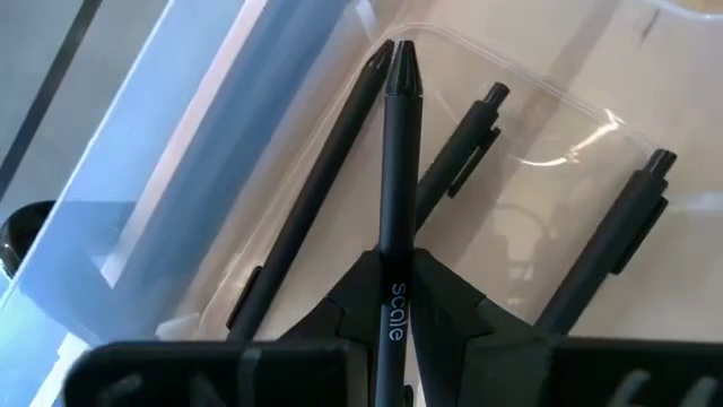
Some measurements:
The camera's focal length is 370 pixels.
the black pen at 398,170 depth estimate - 10 centimetres.
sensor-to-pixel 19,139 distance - 135 centimetres.
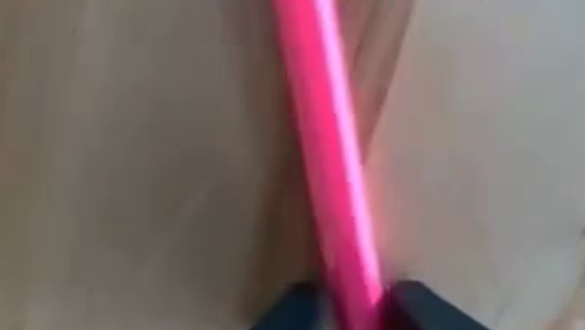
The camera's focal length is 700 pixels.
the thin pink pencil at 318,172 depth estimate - 8 centimetres.
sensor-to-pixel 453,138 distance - 8 centimetres.
